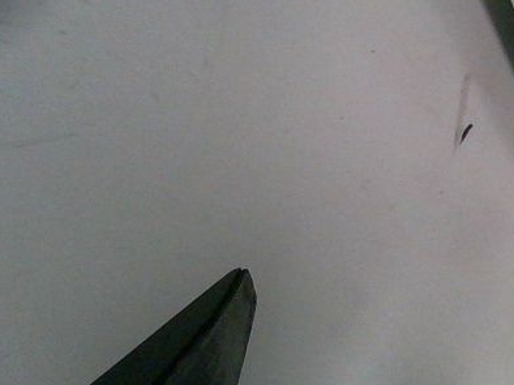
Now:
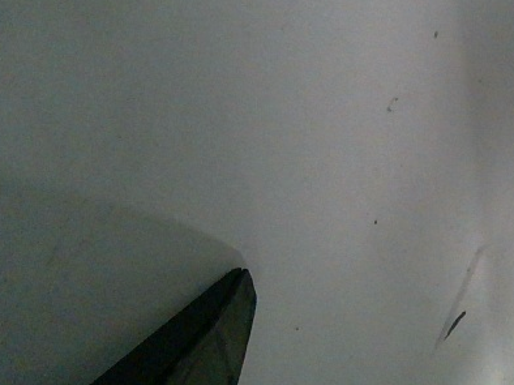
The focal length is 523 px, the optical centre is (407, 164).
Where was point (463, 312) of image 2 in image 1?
[470, 124]
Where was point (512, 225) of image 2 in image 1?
[491, 59]
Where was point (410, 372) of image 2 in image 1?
[439, 163]
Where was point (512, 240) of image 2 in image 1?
[496, 71]
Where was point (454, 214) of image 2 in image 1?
[434, 48]
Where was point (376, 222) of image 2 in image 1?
[373, 51]
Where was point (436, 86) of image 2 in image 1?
out of view
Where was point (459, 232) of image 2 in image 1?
[443, 62]
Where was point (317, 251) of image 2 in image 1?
[339, 67]
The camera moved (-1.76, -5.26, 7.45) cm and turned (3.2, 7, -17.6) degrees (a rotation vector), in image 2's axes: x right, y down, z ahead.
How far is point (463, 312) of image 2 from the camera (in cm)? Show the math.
In image 1: (470, 124)
Lens distortion: small
Corrected for the turn = (470, 124) rotated by (-3.2, -7, 17.6) degrees = (411, 164)
Shift in y = 164 - 312 = -148 px
Pixels from centre = 164 - 164 = 0 px
Depth = (focal length · move down - pixels from centre · move ahead) / shift = (523 · (-5.26) - 0 · 7.45) / (-148) = (-2750.98 - 0) / (-148) = -2750.98 / (-148) = 18.6 cm
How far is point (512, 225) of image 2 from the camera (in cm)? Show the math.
In image 1: (491, 59)
Lens distortion: small
Corrected for the turn = (491, 59) rotated by (-3.2, -7, 17.6) degrees = (450, 110)
Shift in y = 110 - 225 = -115 px
Pixels from centre = 110 - 164 = -54 px
Depth = (focal length · move down - pixels from centre · move ahead) / shift = (523 · (-5.26) - (-54) · 7.45) / (-115) = (-2750.98 - (-402.3)) / (-115) = -2348.68 / (-115) = 20.4 cm
